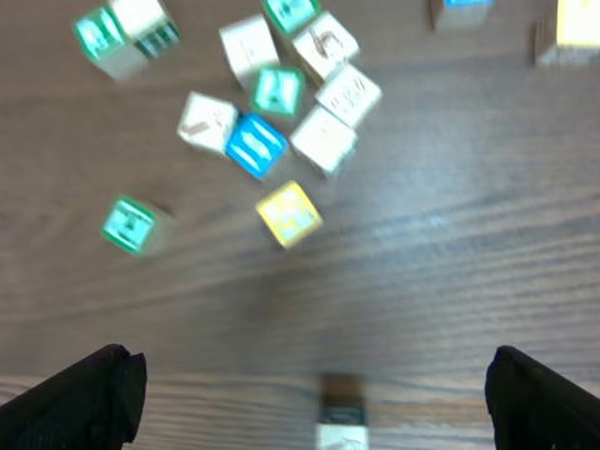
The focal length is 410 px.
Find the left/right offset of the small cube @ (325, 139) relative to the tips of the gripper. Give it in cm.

It comes to 1.6 cm right.

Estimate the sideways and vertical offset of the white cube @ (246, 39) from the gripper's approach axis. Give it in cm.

Move the gripper 3.4 cm left and 6.5 cm up.

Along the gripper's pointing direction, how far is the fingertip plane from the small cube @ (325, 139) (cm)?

Close to 17.9 cm.

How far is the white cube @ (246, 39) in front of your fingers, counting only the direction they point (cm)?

Around 21.4 cm forward.

